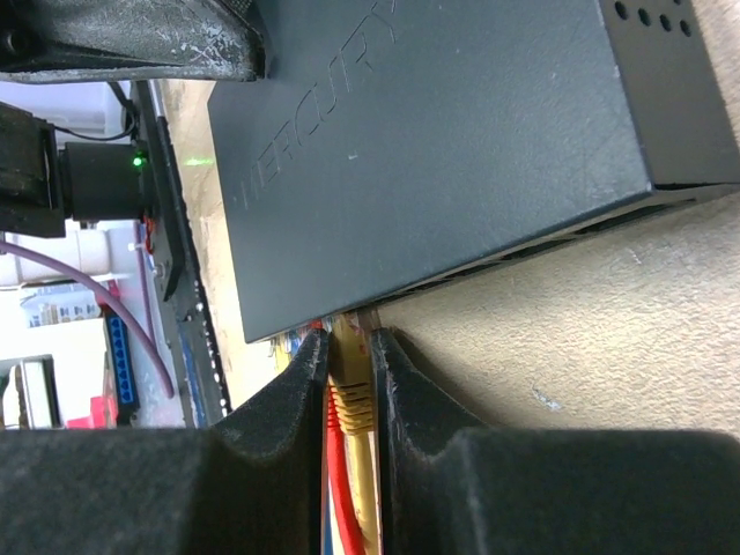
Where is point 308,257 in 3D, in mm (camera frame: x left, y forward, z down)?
(17, 135, -5)

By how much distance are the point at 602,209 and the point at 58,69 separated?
0.158m

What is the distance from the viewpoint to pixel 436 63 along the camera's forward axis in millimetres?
86

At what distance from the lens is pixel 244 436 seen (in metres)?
0.071

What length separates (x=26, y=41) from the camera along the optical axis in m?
0.146

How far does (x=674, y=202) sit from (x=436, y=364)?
77 millimetres

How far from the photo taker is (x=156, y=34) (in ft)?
0.459

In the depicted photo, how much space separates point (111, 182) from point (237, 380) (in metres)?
0.202

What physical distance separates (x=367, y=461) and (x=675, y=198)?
110 mm

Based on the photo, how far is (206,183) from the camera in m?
0.310

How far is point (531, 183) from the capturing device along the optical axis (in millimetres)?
72

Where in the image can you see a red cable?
(339,498)

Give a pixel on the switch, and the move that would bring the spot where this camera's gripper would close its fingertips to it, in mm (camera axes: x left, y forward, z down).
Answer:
(461, 139), offset (-20, -65, -51)

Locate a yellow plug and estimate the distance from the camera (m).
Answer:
(354, 387), 0.143 m

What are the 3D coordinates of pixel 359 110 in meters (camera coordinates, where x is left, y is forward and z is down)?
(0.002, 0.108, -0.036)

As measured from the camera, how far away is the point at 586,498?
0.102 feet

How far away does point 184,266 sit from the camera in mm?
367

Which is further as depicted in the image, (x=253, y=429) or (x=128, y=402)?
(x=128, y=402)

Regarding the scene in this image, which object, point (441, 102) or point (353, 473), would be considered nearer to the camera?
point (441, 102)

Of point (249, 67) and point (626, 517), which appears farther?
point (249, 67)
